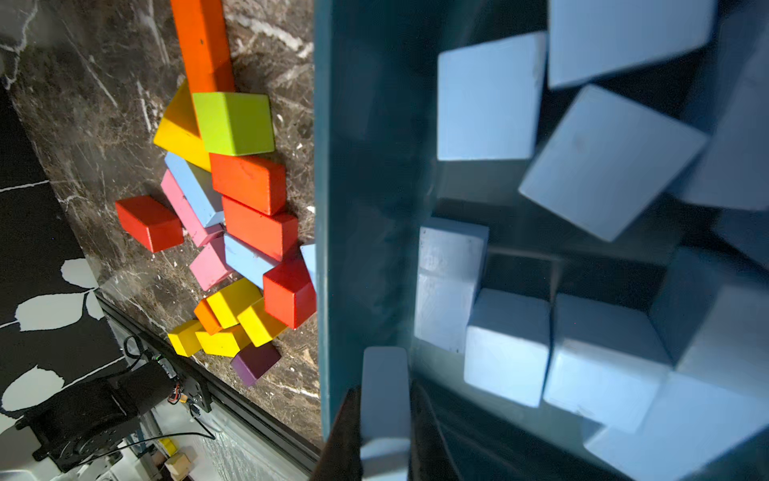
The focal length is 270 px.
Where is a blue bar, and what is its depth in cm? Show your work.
Location: (385, 399)
Edges: (359, 413), (410, 413)
Size in the image = 410 − 359 = 51 px
Physical size ≈ 1.3 cm
Distance = focal length × physical size / size in the image = 270 × 1.3 / 51 = 6.9 cm
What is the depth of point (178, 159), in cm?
21.0
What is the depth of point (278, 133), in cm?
17.0
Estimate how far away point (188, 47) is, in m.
0.16
